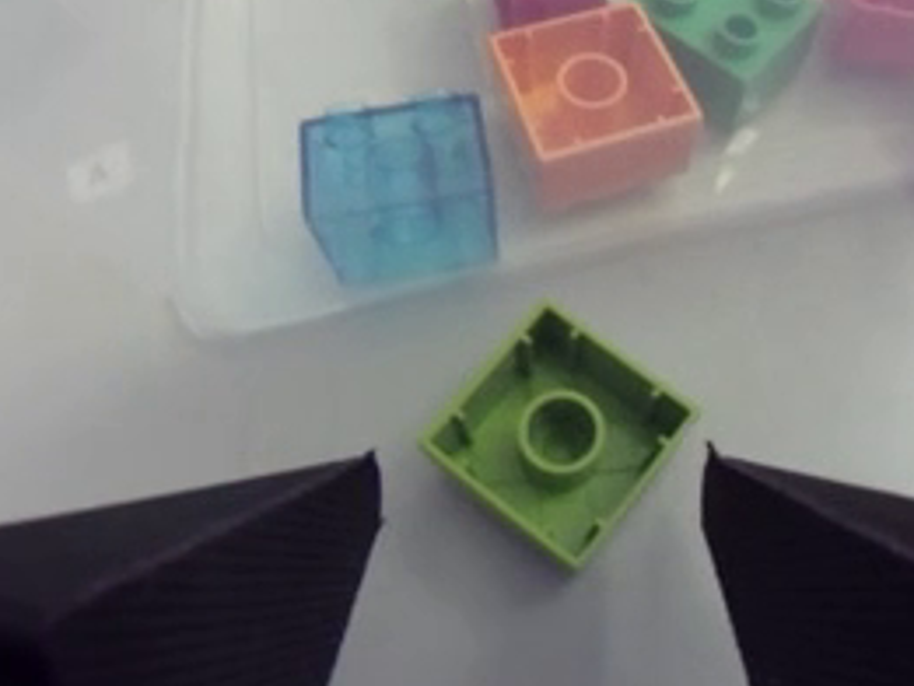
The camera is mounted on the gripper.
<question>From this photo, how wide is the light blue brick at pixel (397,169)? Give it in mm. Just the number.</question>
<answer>31</answer>
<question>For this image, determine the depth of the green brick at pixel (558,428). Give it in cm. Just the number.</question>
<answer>12.5</answer>
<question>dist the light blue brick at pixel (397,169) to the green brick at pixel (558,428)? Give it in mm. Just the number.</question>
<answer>50</answer>
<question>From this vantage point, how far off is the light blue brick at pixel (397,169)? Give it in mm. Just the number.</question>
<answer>130</answer>
